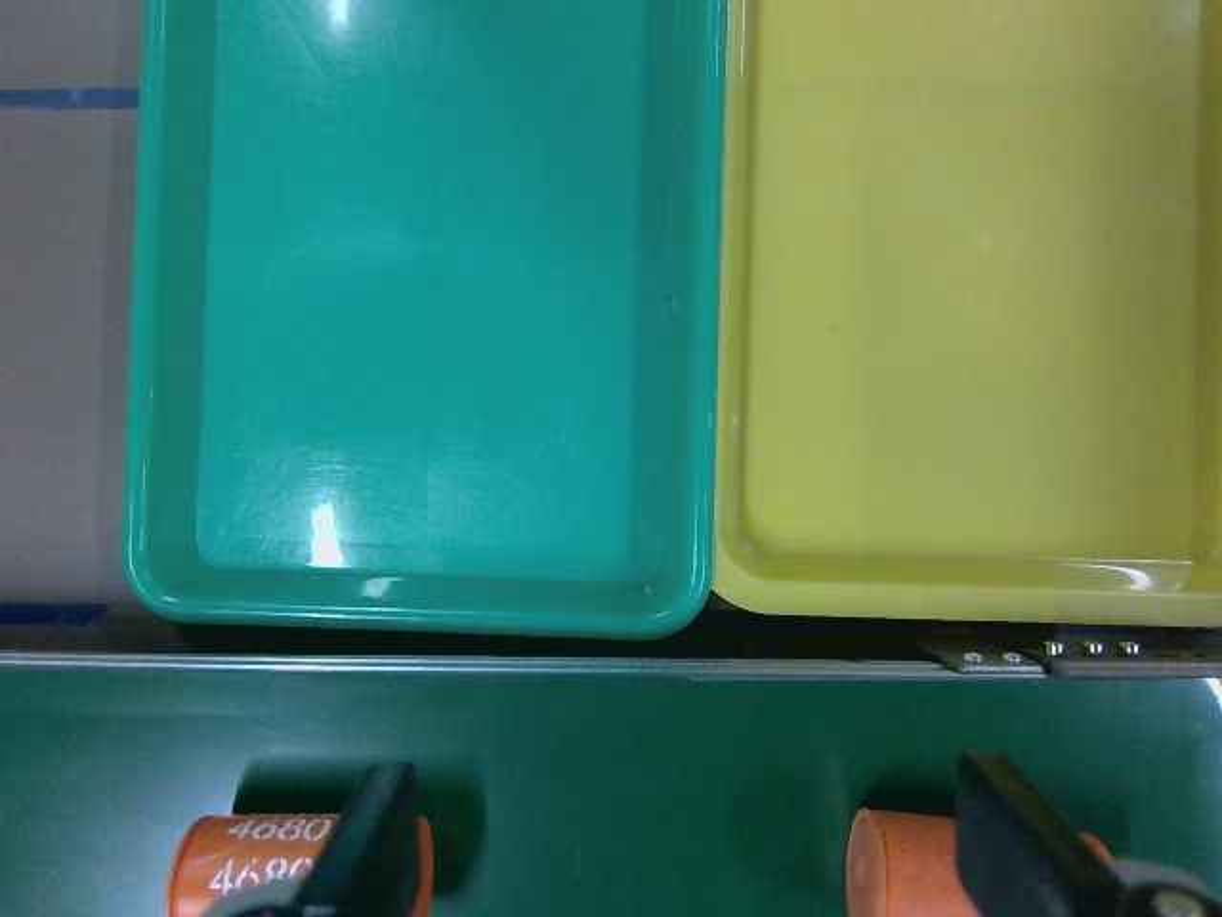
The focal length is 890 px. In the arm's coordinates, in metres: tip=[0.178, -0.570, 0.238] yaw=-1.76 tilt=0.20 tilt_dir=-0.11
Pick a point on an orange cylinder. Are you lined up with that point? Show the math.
Orange cylinder: at (231, 854)
Where the gripper would land: (655, 640)
Offset right in the picture: about -0.145 m
Offset up in the picture: about -0.061 m
Picture right, in the arm's axes = (cos(yaw), sin(yaw)) = (cos(-1.76), sin(-1.76)) = (-0.188, -0.982)
Picture up, in the arm's axes = (-sin(yaw), cos(yaw)) = (0.982, -0.188)
Move = offset right * picture right + offset up * picture up = -0.145 * (-0.188, -0.982) + (-0.061) * (0.982, -0.188) = (-0.033, 0.154) m
New position = tip + move = (0.178, -0.570) + (-0.033, 0.154) = (0.145, -0.416) m
Distance to move = sqrt((-0.033)^2 + 0.154^2) = 0.157 m
Lined up (within 0.02 m)? 0.157 >= 0.02, so no
